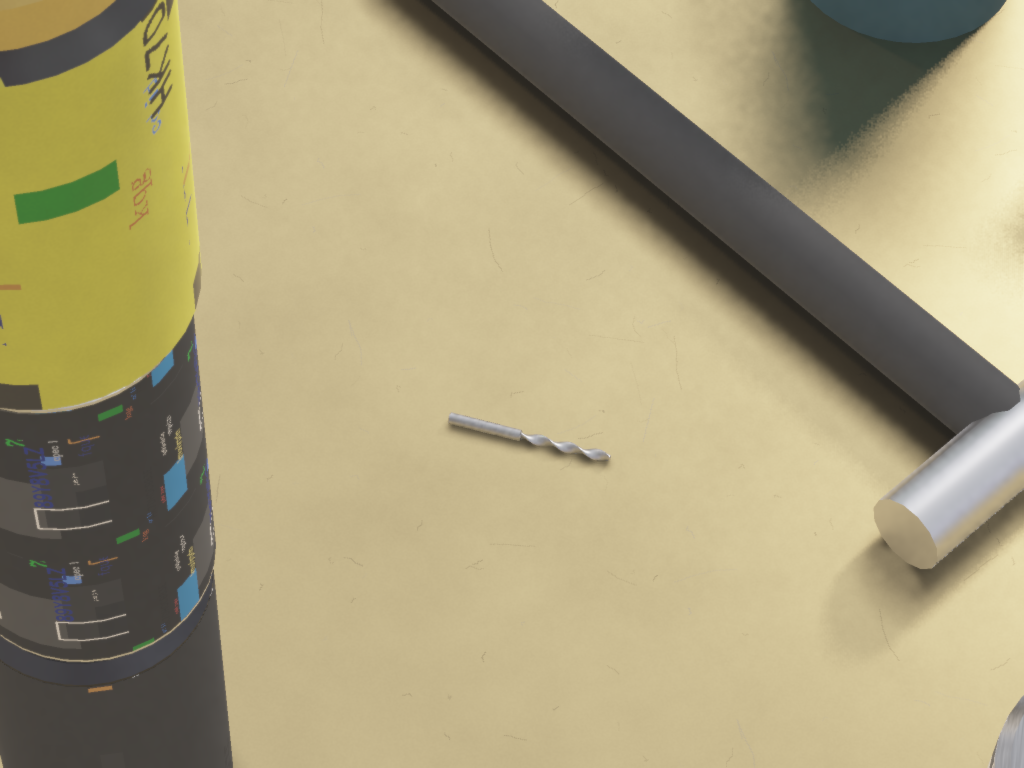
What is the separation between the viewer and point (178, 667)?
758 mm

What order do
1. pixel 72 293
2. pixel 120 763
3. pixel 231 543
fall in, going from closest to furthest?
pixel 72 293, pixel 120 763, pixel 231 543

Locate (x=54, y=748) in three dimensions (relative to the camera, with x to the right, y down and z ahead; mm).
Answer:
(-123, 98, 774)

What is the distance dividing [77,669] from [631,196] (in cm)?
32.5

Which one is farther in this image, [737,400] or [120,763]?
[737,400]

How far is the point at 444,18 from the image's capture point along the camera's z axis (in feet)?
3.401

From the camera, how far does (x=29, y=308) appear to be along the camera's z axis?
1.973ft

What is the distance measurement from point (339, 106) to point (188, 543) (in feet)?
1.053

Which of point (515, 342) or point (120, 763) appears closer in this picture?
point (120, 763)

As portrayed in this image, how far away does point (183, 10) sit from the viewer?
103.5cm

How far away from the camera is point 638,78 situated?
3.273ft

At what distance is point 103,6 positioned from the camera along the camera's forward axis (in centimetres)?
54.6

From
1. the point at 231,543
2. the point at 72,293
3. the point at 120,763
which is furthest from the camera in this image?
the point at 231,543

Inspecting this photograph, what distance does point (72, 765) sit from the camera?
780 millimetres

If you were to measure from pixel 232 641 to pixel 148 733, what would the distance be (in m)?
0.116

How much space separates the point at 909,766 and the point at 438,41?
322 millimetres

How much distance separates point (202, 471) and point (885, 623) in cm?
27.2

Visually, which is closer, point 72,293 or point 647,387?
point 72,293

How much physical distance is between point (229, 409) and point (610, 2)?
0.222m

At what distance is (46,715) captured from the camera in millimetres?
759

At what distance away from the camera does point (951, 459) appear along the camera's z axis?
90.4 centimetres

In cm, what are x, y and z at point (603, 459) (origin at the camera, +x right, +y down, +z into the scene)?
(3.0, 2.4, 92.8)

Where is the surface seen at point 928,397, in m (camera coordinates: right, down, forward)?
(0.134, 0.004, 0.929)
